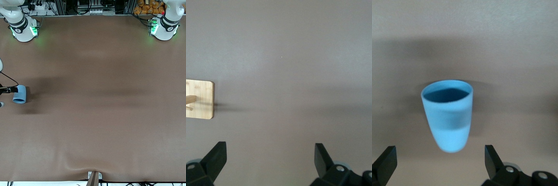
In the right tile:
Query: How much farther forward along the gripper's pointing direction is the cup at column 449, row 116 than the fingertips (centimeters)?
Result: 4.7 centimeters
